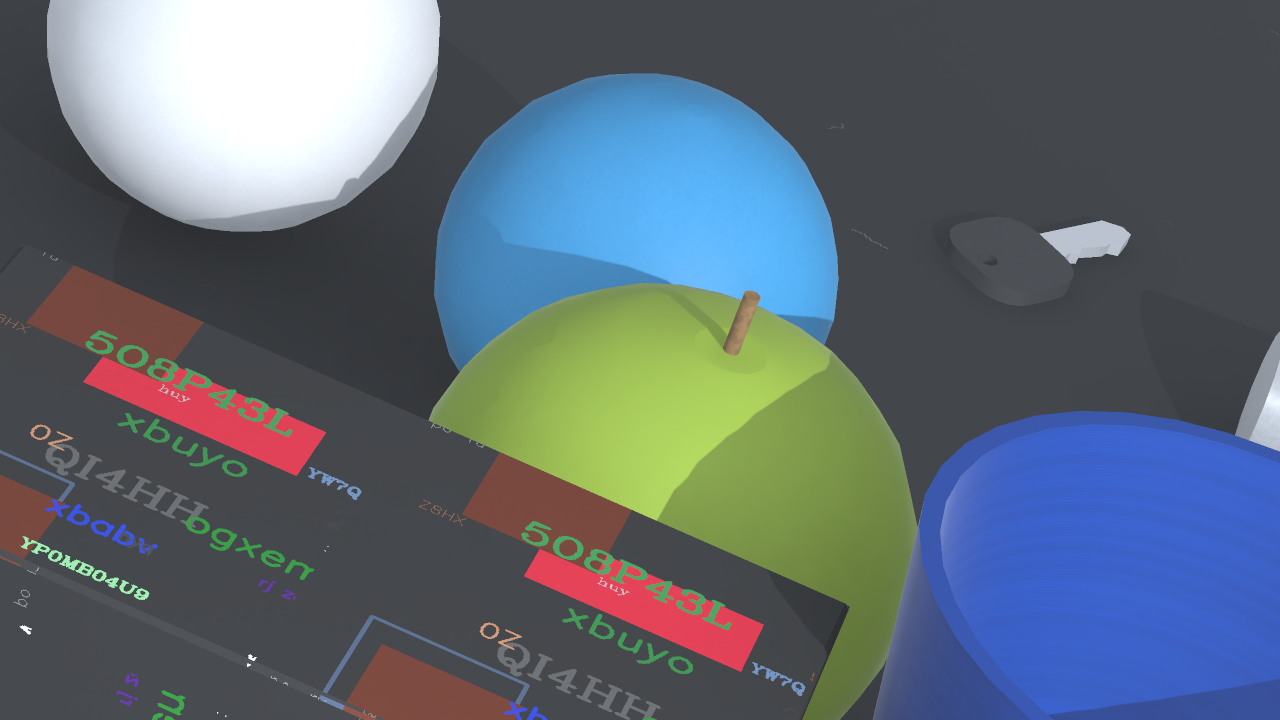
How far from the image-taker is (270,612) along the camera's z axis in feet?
1.954

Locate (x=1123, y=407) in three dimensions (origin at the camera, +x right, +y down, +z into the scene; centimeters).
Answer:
(8.8, 0.9, 83.6)

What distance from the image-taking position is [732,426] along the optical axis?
66.6 cm

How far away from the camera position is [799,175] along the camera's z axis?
747 millimetres

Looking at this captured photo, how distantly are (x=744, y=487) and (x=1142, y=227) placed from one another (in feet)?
0.806

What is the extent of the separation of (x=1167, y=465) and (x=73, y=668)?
0.164 meters

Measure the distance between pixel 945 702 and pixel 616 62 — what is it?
0.295 metres

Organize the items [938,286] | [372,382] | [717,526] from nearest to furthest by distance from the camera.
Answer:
[717,526], [372,382], [938,286]

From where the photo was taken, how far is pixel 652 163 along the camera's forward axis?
731mm

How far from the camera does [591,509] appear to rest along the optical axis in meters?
0.635

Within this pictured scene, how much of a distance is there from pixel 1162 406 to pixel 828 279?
11.5cm

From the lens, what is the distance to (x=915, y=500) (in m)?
0.791

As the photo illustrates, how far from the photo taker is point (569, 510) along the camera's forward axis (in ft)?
2.078

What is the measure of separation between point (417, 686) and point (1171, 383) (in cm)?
28.7

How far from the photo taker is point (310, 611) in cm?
59.8

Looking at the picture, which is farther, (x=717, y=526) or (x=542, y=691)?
(x=717, y=526)

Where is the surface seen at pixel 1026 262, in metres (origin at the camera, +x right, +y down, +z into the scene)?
(0.072, -0.018, 0.859)

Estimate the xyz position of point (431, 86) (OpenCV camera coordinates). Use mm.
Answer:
(-35, -46, 779)

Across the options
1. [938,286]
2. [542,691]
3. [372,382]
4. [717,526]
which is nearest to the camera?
[542,691]

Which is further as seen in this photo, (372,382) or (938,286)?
(938,286)

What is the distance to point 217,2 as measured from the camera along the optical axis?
2.457 ft

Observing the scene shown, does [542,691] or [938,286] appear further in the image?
[938,286]

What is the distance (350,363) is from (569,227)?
2.47 inches
